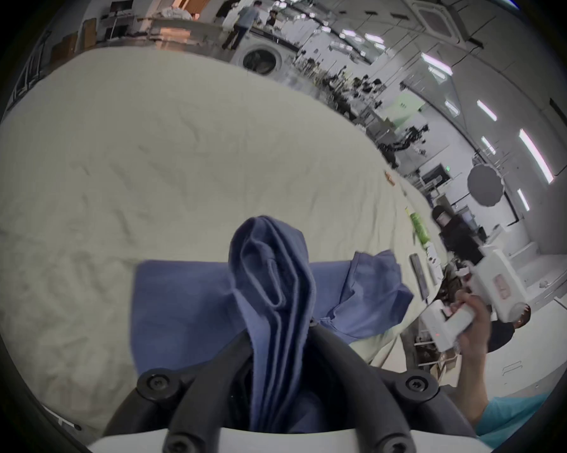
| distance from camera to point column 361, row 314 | 223 mm |
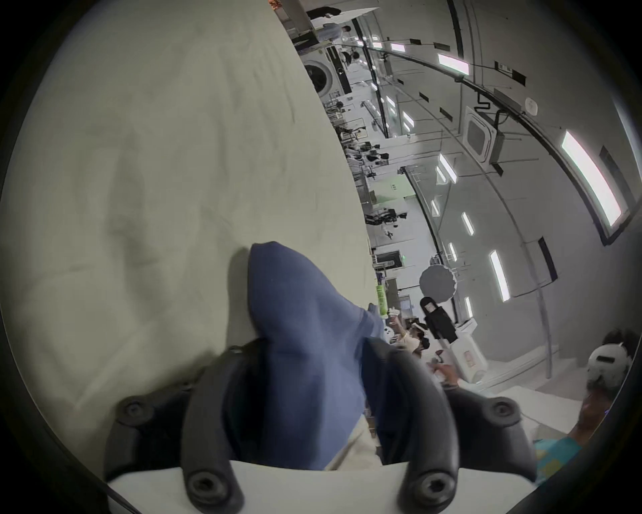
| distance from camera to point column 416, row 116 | 6142 mm |
